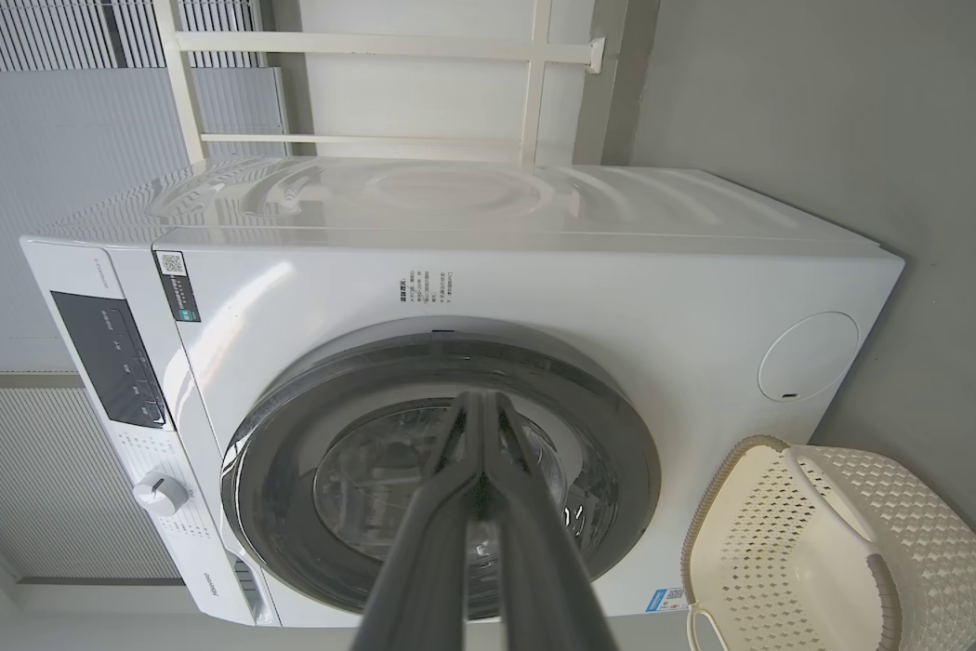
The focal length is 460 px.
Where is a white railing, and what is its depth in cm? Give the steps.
Location: (533, 49)
Edge pixels: (171, 81), (543, 81)
Size in pixels = 543 - 171 = 372 px
True size ~ 78.4 cm
Distance = focal length * true size / size in pixels = 460 * 78.4 / 372 = 96.9 cm
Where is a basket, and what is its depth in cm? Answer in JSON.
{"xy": [843, 573], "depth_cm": 50.2}
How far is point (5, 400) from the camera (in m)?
1.382
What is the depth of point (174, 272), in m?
0.376
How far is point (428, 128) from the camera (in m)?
1.055
